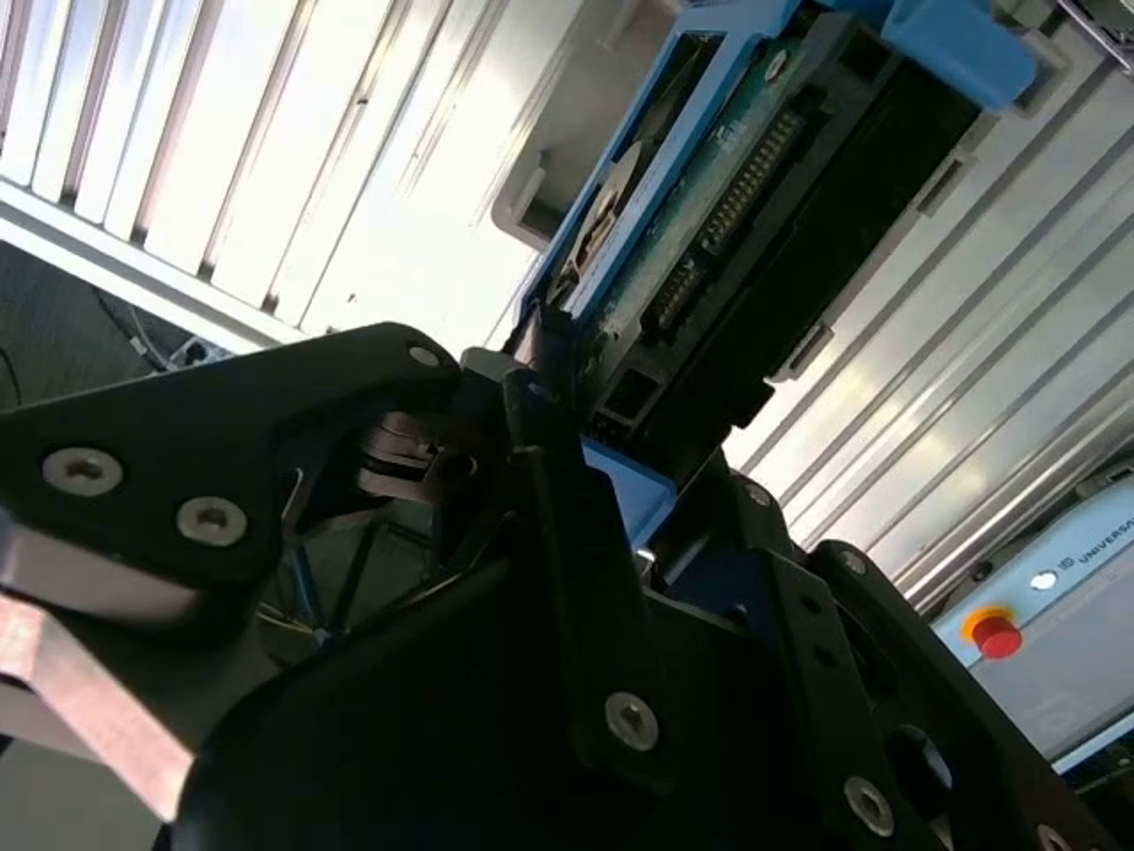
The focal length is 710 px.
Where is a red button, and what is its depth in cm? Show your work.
Pixel: (998, 639)
Opposite edges: (980, 622), (1011, 653)
Span in the image = sqrt((1011 - 980)**2 + (653 - 622)**2) = 44 px
Actual span ~ 3.0 cm
Depth = focal length * actual span / span in the image = 710 * 3.0 / 44 = 48.4 cm
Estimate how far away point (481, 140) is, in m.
0.375
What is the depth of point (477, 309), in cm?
42.4
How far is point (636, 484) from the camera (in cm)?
12.7
